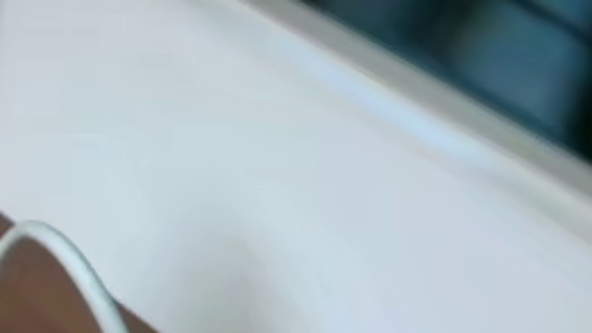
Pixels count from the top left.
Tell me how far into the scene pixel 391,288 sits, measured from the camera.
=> Around 24.5 in
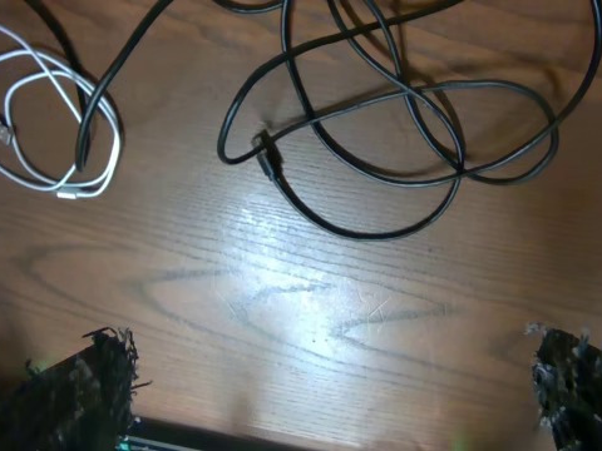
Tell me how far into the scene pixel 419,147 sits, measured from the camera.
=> Around 11.8 in
